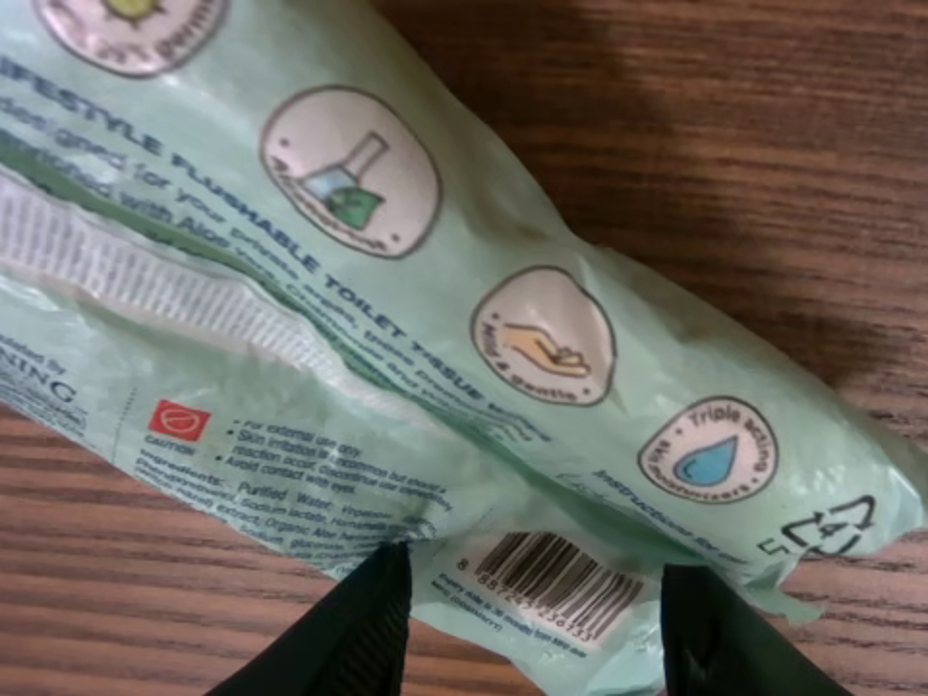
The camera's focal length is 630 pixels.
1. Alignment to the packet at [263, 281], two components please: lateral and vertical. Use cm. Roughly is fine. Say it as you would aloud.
Left: three centimetres, then up: five centimetres
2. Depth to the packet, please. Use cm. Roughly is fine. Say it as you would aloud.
Seven centimetres
